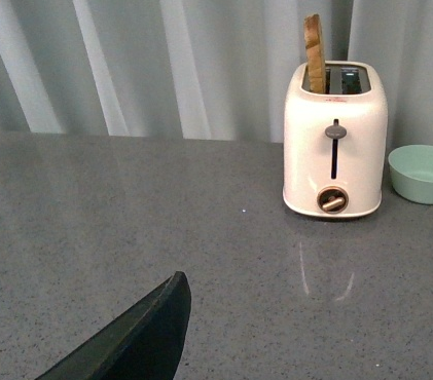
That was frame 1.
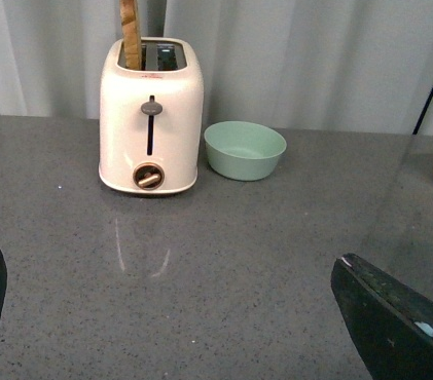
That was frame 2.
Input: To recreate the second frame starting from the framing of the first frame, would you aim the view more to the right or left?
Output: right
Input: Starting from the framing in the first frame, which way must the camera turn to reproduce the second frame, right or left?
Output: right
